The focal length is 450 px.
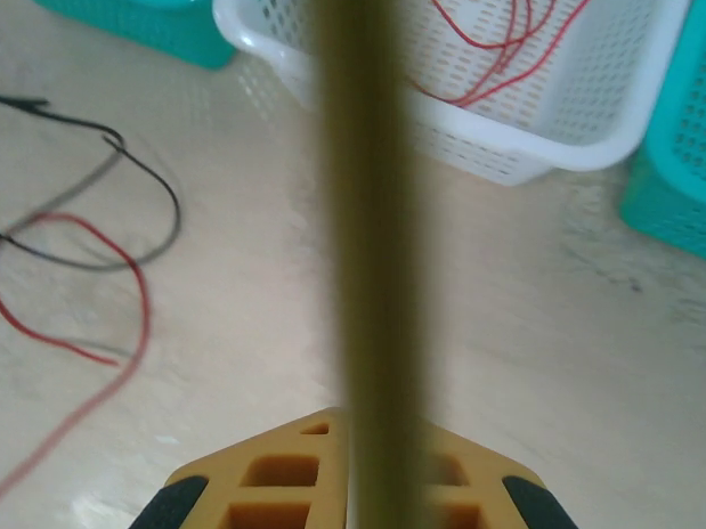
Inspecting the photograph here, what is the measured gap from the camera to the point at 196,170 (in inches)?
14.03

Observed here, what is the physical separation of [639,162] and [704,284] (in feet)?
0.341

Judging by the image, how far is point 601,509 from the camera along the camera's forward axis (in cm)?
27.7

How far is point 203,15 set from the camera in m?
0.304

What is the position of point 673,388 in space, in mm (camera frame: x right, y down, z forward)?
(214, 83, 299)

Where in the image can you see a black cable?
[175,214]

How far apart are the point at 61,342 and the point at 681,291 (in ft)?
1.454

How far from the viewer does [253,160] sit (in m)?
0.358

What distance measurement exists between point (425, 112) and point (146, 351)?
0.800 feet

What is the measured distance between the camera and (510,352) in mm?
308

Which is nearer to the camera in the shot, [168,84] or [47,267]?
[47,267]

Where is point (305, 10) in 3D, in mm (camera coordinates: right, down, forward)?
(-37, -196, 344)

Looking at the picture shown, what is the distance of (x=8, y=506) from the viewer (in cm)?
28.4

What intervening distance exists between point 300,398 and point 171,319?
0.108m

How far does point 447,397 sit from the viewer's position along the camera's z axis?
0.300m

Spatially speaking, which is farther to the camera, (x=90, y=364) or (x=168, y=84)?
(x=168, y=84)

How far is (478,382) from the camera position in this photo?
0.302 m

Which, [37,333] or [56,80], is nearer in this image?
[37,333]
